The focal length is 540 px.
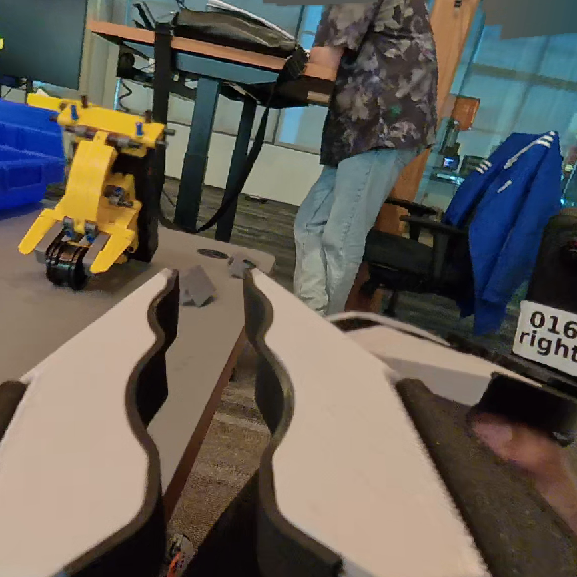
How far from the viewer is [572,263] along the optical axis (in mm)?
283

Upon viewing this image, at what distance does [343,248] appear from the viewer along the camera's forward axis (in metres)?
2.04

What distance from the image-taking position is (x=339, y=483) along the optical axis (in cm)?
7.6

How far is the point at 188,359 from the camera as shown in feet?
0.97

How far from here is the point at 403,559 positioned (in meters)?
0.07

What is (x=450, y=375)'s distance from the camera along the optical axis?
200 mm
